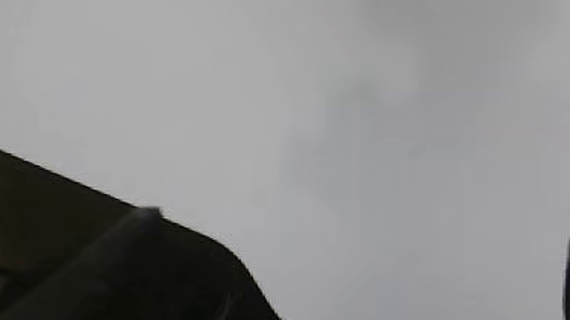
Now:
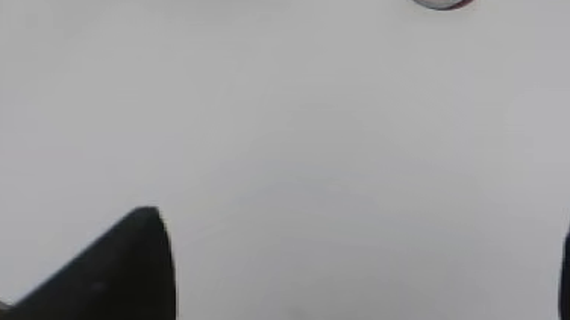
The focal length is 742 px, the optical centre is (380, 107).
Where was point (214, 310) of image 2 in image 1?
[291, 197]
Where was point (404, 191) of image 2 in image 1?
[486, 57]
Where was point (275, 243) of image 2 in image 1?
[347, 123]
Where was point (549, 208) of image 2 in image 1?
out of view
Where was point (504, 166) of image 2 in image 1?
out of view
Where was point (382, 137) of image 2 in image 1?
out of view
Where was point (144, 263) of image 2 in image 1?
on the gripper
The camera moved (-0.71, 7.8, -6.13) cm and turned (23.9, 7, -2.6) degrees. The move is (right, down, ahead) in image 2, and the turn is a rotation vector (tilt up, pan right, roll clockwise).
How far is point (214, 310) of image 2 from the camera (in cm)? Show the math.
Same point in image 1: (291, 197)
Lens distortion: small
Corrected for the turn = (291, 197) rotated by (-23.9, -7, 2.6) degrees = (161, 550)
Parallax in y = 550 - 310 = 240 px
Pixels from centre = 550 - 107 = 443 px
Depth = (focal length × move down - pixels from centre × move ahead) / parallax = (742 × 7.8 - 443 × (-6.13)) / 240 = (5787.6 - (-2715.59)) / 240 = 8503.19 / 240 = 35.4 cm
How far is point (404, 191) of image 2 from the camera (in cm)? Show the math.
Same point in image 1: (486, 57)
Lens distortion: small
Corrected for the turn = (486, 57) rotated by (-23.9, -7, 2.6) degrees = (392, 380)
Parallax in y = 380 - 191 = 189 px
Pixels from centre = 380 - 107 = 273 px
Depth = (focal length × move down - pixels from centre × move ahead) / parallax = (742 × 7.8 - 273 × (-6.13)) / 189 = (5787.6 - (-1673.49)) / 189 = 7461.09 / 189 = 39.5 cm
